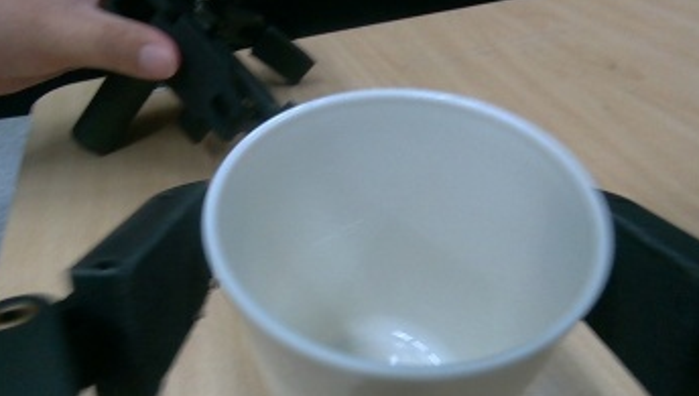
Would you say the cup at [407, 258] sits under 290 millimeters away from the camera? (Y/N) Y
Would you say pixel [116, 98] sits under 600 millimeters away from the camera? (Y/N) Y
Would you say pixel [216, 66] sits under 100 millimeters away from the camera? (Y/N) N
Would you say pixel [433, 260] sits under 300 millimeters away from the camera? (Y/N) Y
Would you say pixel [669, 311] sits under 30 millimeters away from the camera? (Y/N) N
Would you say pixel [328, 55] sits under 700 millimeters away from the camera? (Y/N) Y
